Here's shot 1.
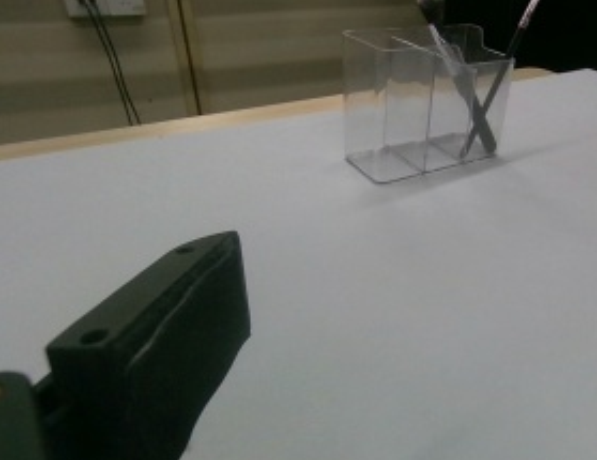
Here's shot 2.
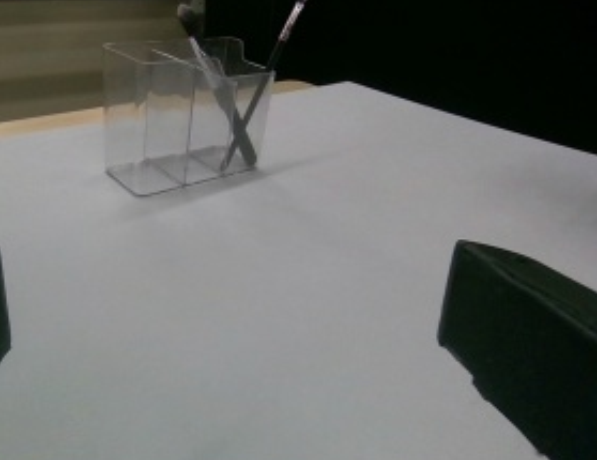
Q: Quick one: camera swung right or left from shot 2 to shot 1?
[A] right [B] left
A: [B]
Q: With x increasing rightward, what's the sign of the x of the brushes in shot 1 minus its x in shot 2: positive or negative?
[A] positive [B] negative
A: [A]
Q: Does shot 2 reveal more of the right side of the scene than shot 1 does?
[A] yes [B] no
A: [A]
